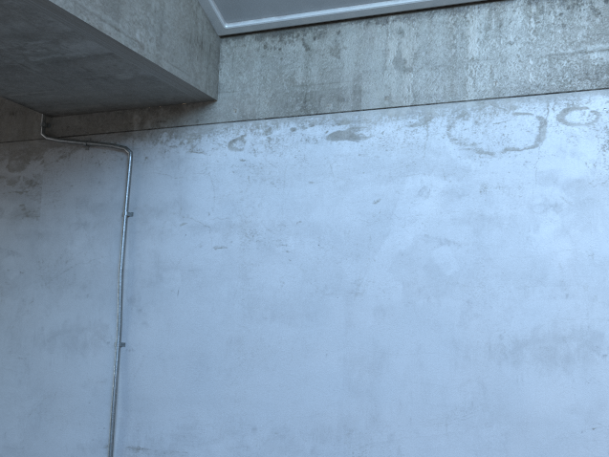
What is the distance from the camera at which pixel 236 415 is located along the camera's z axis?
13.6ft

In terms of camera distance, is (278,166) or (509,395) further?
(278,166)

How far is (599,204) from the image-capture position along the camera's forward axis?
11.9ft

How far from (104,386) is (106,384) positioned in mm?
15

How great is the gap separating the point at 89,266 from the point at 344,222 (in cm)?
150

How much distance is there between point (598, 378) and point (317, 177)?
1605 millimetres

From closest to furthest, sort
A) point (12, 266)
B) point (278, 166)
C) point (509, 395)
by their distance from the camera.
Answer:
point (509, 395), point (278, 166), point (12, 266)

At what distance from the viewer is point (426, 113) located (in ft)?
13.2

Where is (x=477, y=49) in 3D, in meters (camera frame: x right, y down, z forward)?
(0.81, -0.83, 3.96)

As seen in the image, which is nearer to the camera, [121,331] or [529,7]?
[529,7]

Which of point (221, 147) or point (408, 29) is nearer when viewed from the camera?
point (408, 29)

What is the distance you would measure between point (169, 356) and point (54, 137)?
1488mm

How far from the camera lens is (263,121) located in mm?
4359

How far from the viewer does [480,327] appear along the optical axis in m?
3.75

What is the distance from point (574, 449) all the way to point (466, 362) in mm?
578

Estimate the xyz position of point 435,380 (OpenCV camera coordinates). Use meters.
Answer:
(0.59, 0.68, 3.79)

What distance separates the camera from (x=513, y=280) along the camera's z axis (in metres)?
3.72

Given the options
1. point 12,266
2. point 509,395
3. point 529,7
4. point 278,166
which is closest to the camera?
point 509,395

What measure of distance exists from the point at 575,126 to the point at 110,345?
8.51 feet

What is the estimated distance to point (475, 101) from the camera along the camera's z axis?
392cm

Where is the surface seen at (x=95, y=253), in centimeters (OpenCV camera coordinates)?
(-114, 14, 466)

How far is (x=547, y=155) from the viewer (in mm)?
3749

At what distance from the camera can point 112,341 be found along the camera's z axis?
4.52 meters
